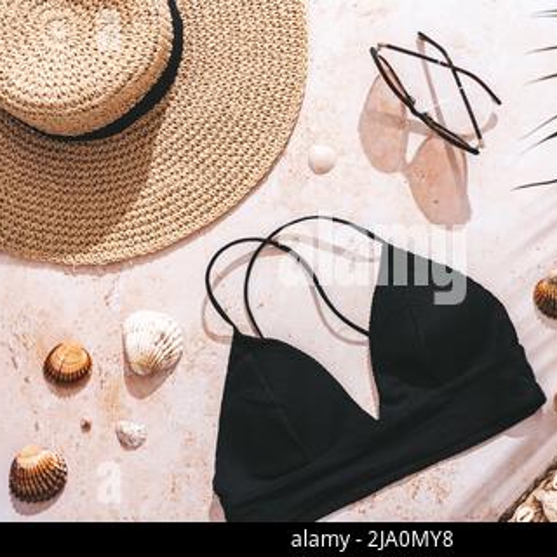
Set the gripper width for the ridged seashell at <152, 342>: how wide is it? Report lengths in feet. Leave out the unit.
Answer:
0.2
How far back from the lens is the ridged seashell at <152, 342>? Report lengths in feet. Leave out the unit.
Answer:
4.5
